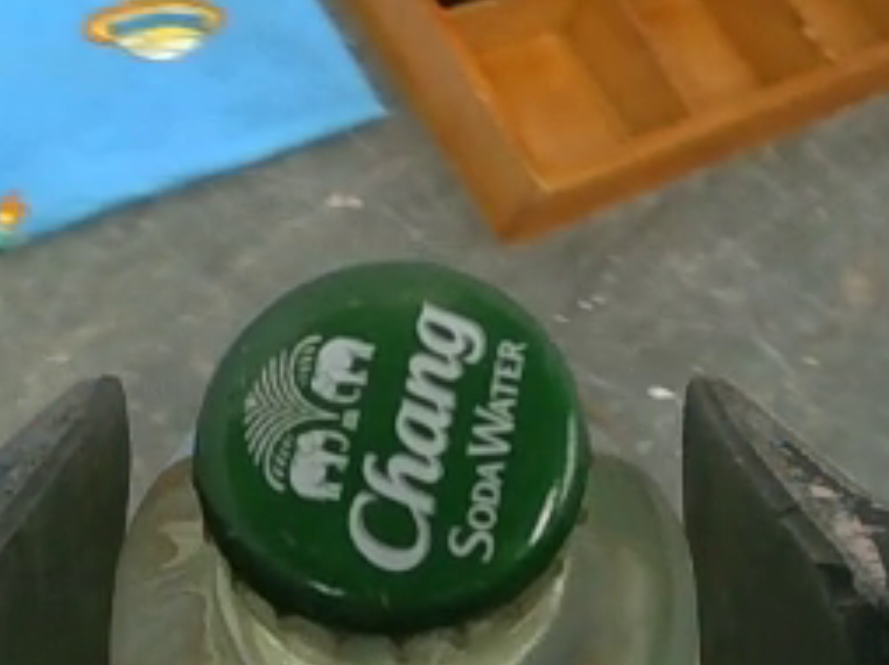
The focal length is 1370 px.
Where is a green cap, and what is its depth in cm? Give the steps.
Pixel: (390, 449)
Endpoints: (200, 499), (576, 399)
Apparent span = √((576 − 200)² + (499 − 399)²) = 389 px
Physical span ≈ 3.6 cm
Distance = focal length × physical span / apparent span = 1370 × 3.6 / 389 = 12.7 cm
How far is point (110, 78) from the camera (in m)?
0.54
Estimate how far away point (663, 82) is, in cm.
57.9
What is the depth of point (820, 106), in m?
0.63
